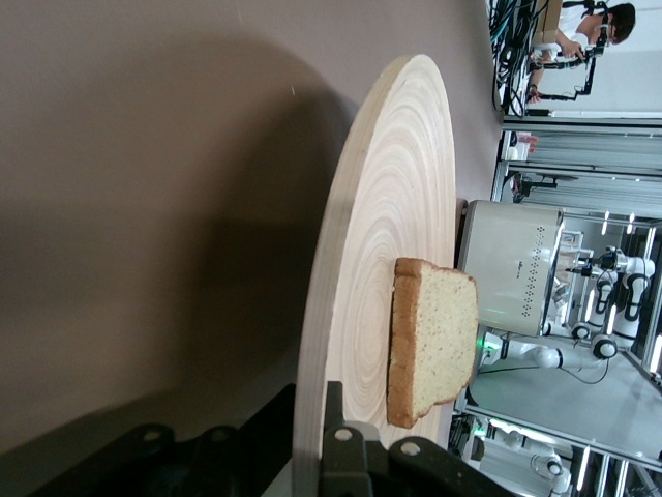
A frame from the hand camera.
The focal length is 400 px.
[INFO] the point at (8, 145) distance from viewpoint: 9.6cm.
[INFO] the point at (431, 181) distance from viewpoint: 27.1cm.
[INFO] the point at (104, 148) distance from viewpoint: 11.8cm.
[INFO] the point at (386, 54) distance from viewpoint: 30.7cm.
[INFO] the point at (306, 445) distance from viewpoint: 10.7cm.
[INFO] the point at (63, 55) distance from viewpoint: 10.4cm.
